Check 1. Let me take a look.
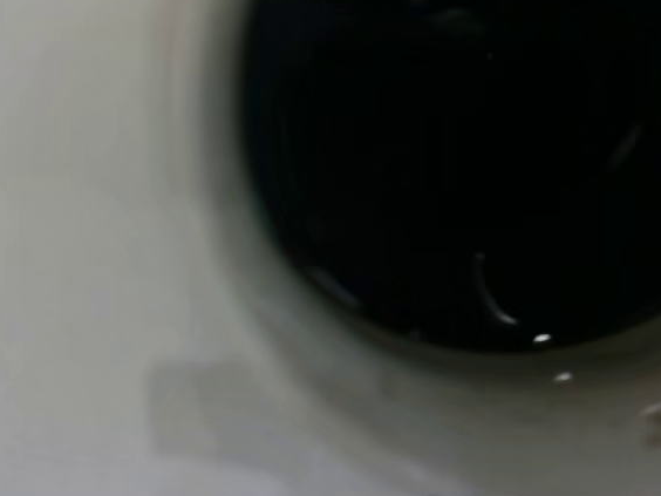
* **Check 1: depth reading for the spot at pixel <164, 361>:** 181 mm
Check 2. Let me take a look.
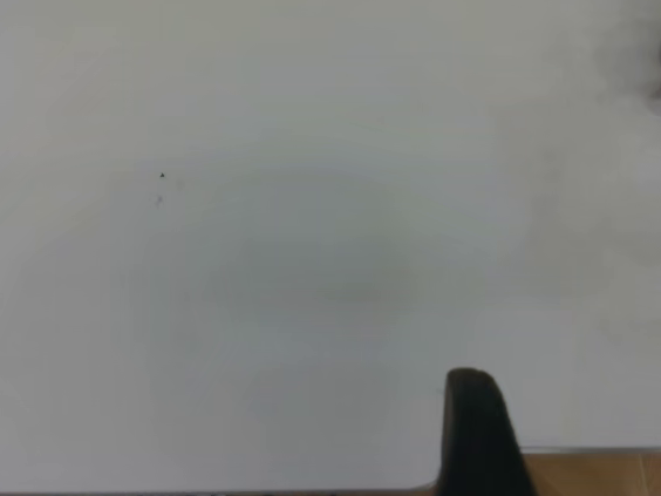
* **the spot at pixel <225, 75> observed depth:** 597 mm
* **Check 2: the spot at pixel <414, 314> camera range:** 499 mm
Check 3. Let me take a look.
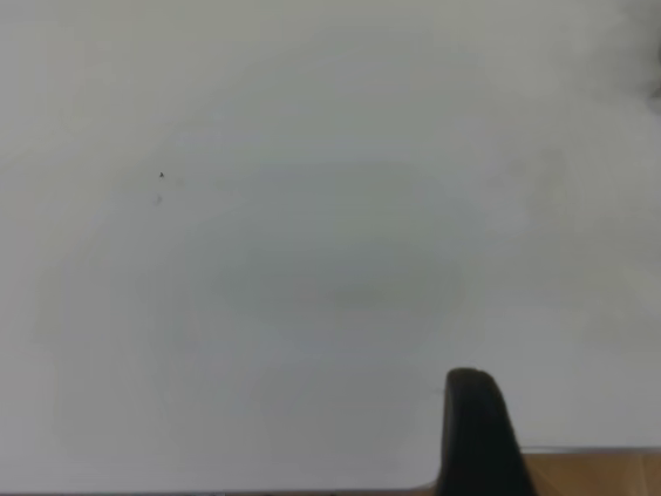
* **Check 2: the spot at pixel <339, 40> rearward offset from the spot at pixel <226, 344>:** 114 mm
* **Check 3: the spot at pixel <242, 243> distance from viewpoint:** 528 mm
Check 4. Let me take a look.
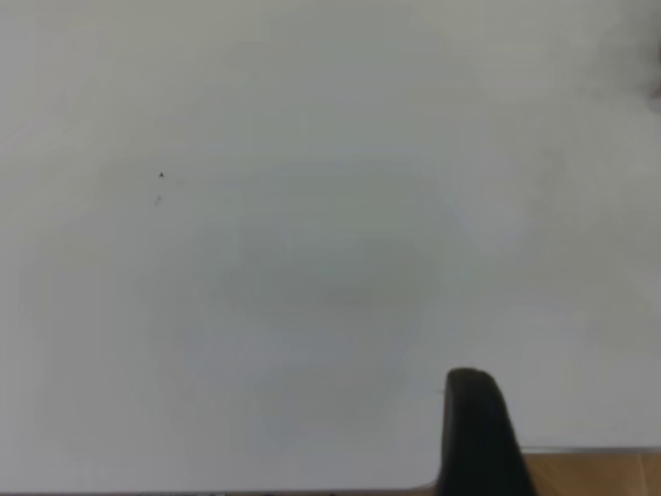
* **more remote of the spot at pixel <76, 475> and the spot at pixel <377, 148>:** the spot at pixel <377, 148>
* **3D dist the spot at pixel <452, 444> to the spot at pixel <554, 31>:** 573 mm
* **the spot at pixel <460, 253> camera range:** 518 mm
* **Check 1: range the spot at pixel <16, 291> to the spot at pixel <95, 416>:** 37 mm
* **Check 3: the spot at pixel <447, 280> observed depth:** 509 mm
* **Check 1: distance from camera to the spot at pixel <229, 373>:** 181 mm
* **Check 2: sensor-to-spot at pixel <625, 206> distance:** 530 mm
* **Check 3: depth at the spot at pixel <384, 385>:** 478 mm
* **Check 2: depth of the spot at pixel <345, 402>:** 109 mm
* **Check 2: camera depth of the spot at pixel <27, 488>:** 459 mm
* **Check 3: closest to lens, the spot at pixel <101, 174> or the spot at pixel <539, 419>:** the spot at pixel <539, 419>
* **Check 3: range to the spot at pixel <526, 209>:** 532 mm
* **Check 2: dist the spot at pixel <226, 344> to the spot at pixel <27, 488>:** 151 mm
